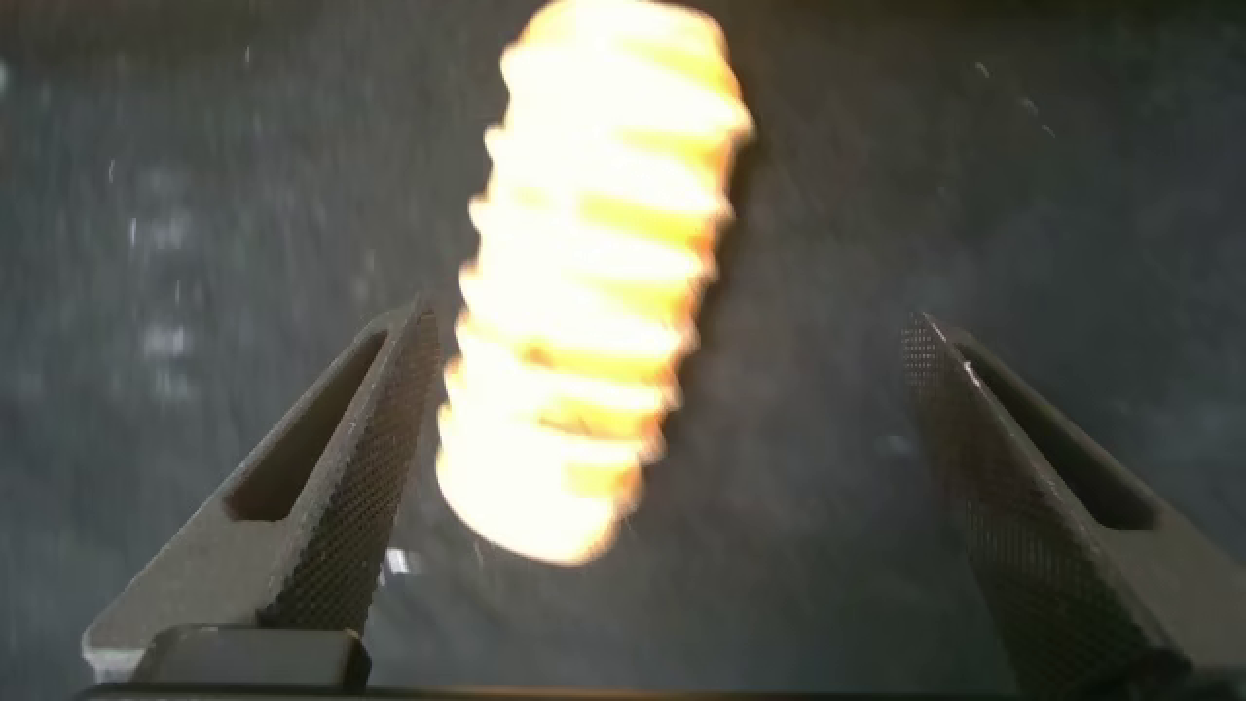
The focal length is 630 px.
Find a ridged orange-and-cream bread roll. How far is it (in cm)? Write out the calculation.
Position in the image: (598, 211)
Opposite edges: (479, 253), (698, 302)
Apparent span = sqrt((698 - 479)^2 + (302 - 253)^2) = 224 px
Actual span ≈ 5.9 cm
Distance = focal length * actual span / apparent span = 630 * 5.9 / 224 = 16.6 cm
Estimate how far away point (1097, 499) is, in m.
0.084
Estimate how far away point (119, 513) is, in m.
0.224
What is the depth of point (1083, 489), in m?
0.086
